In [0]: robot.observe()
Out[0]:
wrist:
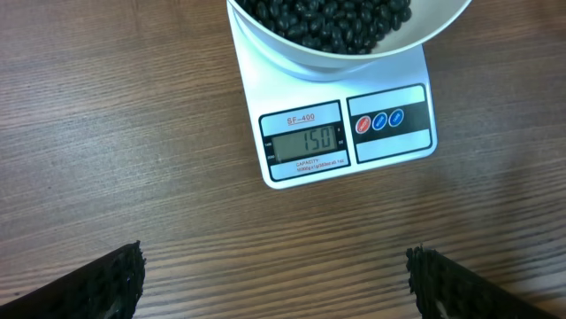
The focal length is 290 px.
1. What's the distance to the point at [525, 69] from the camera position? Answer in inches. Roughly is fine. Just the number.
10
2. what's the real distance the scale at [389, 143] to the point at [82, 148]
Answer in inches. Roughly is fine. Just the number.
10
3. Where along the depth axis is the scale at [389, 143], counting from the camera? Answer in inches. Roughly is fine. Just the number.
10
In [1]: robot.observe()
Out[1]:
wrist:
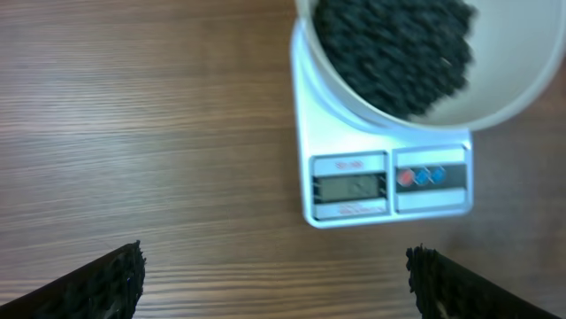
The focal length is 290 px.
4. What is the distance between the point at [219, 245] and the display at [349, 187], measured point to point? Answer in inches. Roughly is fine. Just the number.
5
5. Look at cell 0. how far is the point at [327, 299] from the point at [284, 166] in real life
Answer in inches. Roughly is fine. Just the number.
5
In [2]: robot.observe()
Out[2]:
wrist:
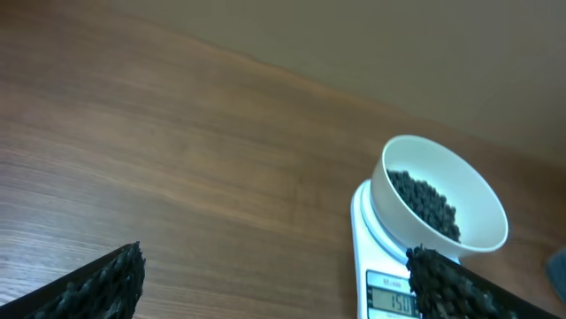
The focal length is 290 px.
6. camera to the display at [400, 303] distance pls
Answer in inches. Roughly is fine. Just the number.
12
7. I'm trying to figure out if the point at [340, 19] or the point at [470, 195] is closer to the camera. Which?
point at [470, 195]
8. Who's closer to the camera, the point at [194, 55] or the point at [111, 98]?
point at [111, 98]
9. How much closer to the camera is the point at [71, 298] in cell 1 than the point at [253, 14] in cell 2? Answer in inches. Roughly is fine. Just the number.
19
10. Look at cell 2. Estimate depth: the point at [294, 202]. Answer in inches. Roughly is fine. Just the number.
15
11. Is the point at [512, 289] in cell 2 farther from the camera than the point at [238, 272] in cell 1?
yep
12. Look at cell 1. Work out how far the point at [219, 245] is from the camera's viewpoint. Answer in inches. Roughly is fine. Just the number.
10
